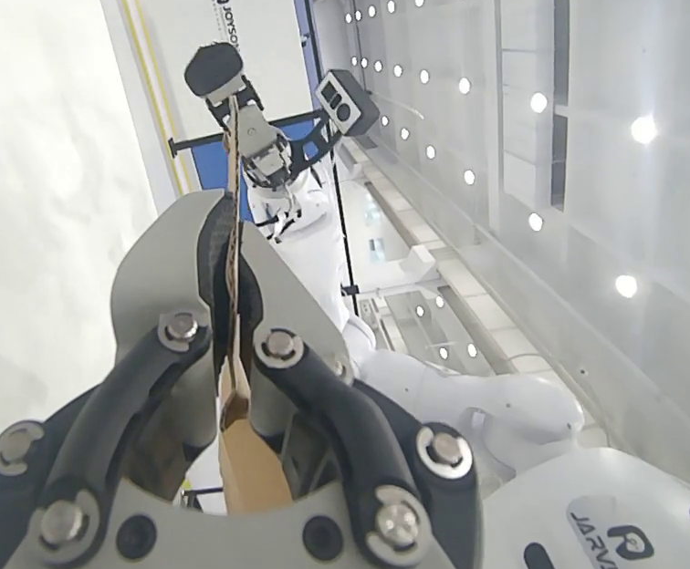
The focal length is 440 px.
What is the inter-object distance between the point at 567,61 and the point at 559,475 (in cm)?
506.4

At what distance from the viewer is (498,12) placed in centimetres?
495.3

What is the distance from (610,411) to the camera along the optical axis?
5.18 meters

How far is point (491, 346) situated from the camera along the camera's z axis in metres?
6.10

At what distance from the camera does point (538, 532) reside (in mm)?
485

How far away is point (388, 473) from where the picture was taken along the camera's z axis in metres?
0.07

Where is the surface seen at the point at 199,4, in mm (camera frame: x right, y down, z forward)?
(-916, -1852, 2557)

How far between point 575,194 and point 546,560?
498.4 cm

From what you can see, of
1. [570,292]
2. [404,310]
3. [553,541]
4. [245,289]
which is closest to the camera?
[245,289]

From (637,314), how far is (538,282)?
1.16m

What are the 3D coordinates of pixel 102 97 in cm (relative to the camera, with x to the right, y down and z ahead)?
(-31.7, -24.9, 50.6)

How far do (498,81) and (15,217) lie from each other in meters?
5.87

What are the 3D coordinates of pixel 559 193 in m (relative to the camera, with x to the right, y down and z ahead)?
(2.295, -0.997, 5.235)

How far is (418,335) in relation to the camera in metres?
6.77

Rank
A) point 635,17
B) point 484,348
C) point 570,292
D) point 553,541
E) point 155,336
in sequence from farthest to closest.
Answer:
point 484,348
point 570,292
point 635,17
point 553,541
point 155,336

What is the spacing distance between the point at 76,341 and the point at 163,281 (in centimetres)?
36.5

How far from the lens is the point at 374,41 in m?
6.80

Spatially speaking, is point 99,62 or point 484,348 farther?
point 484,348

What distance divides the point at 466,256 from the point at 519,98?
230.8 centimetres

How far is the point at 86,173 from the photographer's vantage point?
0.44m

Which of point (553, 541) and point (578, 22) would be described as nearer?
point (553, 541)

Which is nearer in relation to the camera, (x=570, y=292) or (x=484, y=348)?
(x=570, y=292)

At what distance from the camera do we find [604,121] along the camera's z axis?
4284 millimetres
